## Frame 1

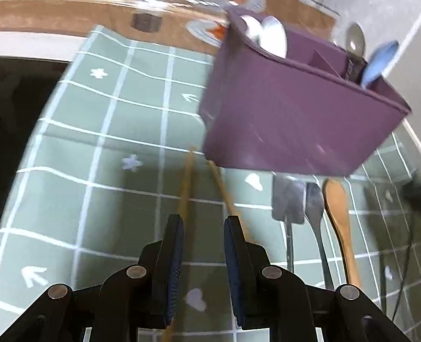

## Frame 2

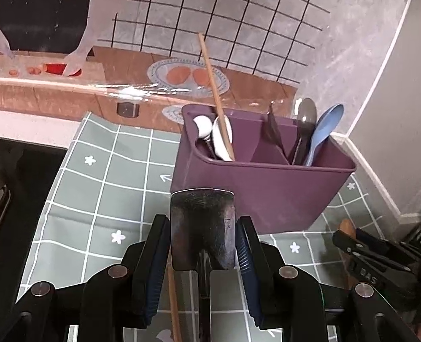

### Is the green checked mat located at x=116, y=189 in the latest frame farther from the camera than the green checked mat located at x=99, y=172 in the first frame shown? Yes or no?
Yes

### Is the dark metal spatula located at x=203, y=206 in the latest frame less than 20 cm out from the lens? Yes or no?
Yes

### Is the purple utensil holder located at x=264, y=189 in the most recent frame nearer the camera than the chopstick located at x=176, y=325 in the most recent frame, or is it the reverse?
chopstick

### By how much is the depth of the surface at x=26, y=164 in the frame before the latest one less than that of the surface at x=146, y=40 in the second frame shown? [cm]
15.1

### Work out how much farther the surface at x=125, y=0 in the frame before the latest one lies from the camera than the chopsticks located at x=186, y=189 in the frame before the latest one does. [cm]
5.8

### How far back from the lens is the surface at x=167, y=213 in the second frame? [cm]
28.1

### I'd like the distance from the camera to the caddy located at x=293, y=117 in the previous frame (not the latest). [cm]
17.7

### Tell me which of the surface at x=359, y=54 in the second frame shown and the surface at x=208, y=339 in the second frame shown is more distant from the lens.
surface at x=359, y=54 in the second frame shown

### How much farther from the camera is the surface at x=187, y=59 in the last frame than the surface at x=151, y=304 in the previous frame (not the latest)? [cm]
26.3

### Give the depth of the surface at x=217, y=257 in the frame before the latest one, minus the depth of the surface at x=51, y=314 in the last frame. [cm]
11.3

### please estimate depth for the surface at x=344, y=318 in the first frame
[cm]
5.4

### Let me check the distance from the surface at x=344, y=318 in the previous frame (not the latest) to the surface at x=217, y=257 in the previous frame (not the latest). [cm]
12.0

